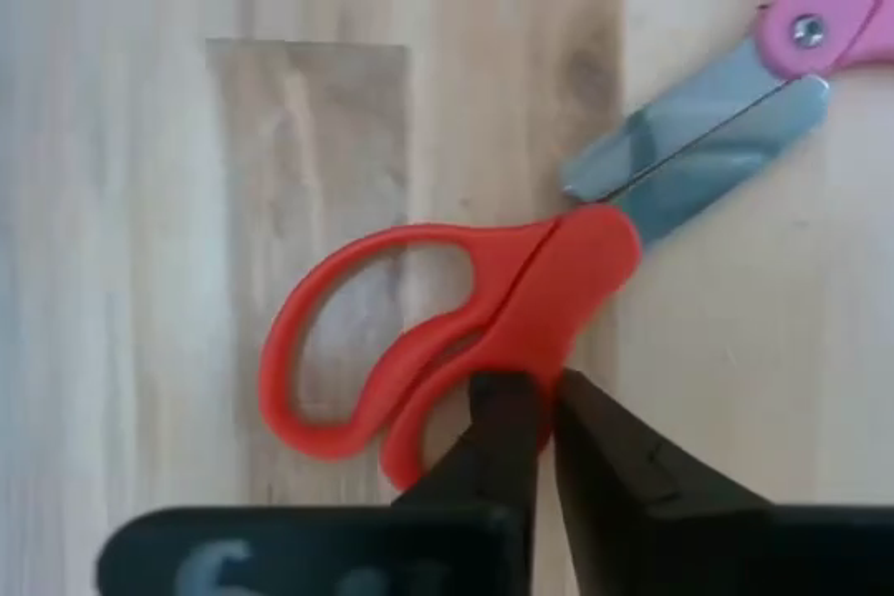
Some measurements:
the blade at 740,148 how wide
To grasp the blade at 740,148, the gripper must open about 11 mm.
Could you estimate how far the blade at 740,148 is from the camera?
Seen from the camera, the blade at 740,148 lies at a depth of 97 mm.
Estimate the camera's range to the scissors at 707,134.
The scissors at 707,134 appears at a camera distance of 97 mm.
